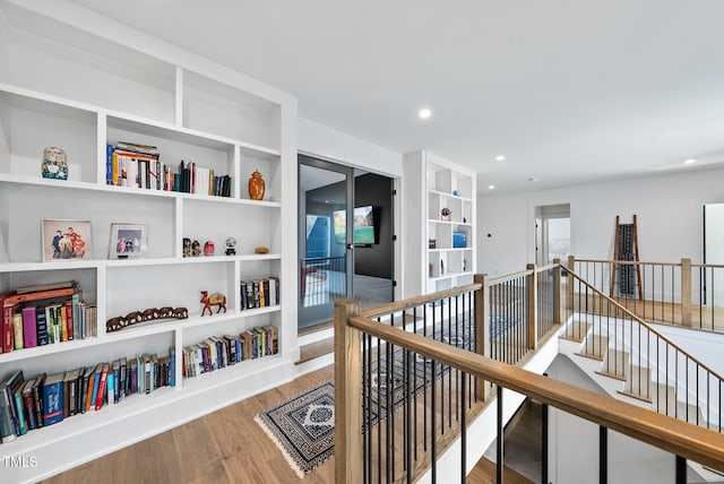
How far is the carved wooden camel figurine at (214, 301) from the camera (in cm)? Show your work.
Edges: (199, 302), (226, 302)
Actual span: about 22.1 cm
Span in pixels = 226 - 199 = 27 px
Focal length: about 280 px
Depth = focal length * actual span / span in pixels = 280 * 22.1 / 27 = 229.2 cm
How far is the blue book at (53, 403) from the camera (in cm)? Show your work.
Edges: (52, 374), (53, 424)
Actual span: about 28.8 cm
Span in pixels = sqrt((53 - 52)^2 + (424 - 374)^2) = 50 px
Depth = focal length * actual span / span in pixels = 280 * 28.8 / 50 = 161.3 cm
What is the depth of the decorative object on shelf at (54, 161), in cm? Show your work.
Edges: (54, 146), (54, 179)
Actual span: about 19.2 cm
Span in pixels = 179 - 146 = 33 px
Depth = focal length * actual span / span in pixels = 280 * 19.2 / 33 = 162.9 cm
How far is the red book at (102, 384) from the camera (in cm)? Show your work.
Edges: (106, 363), (98, 409)
Actual span: about 29.3 cm
Span in pixels = sqrt((106 - 98)^2 + (409 - 363)^2) = 47 px
Depth = focal length * actual span / span in pixels = 280 * 29.3 / 47 = 174.6 cm
